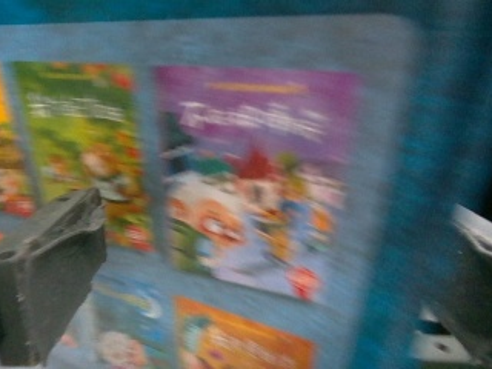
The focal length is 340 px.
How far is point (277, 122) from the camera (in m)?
0.084
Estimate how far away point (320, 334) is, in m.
0.105
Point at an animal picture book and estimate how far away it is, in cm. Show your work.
Position in the image: (76, 96)
Opposite edges: (36, 161), (140, 149)
Size in the image = sqrt((140 - 36)^2 + (161 - 149)^2) = 105 px
Real size: about 3.3 cm
Depth = focal length * real size / size in the image = 340 * 3.3 / 105 = 10.7 cm
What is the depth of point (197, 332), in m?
0.124
